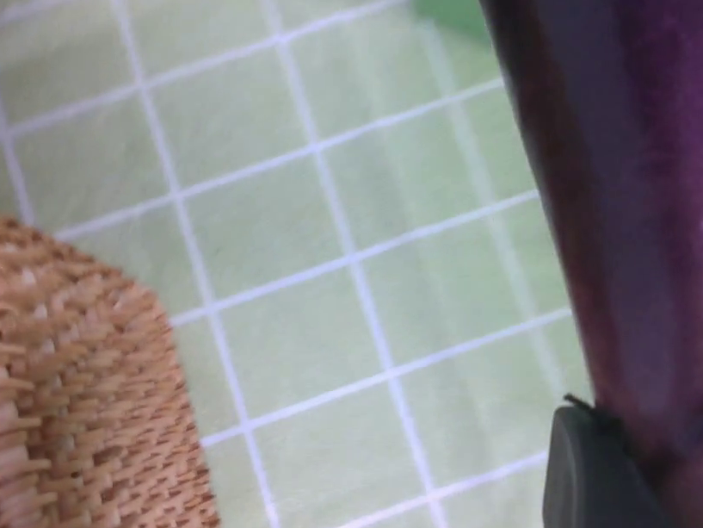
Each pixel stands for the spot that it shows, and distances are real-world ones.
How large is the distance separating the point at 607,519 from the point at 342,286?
18.2 centimetres

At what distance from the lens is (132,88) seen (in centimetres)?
28.1

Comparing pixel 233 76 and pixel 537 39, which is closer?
pixel 537 39

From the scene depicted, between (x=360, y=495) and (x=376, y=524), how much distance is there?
10 millimetres

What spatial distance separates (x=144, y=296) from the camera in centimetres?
23.7

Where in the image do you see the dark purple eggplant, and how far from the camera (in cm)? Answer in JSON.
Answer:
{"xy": [668, 192], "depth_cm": 8.8}

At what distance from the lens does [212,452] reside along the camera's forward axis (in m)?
0.252

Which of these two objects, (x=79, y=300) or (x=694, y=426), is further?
(x=79, y=300)

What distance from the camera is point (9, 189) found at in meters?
0.273

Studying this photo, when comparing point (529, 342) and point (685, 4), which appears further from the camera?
point (529, 342)

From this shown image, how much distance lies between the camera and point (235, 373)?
25.7 centimetres

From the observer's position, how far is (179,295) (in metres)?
0.263

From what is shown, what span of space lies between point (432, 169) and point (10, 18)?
16.2cm

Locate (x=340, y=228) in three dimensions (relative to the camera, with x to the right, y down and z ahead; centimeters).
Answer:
(-0.4, -1.2, 26.8)

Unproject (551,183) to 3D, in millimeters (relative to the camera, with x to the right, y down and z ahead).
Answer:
(25, -10, 96)

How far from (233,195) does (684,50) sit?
7.98 inches

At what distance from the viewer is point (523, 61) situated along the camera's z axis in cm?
9.4

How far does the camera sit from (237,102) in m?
0.280
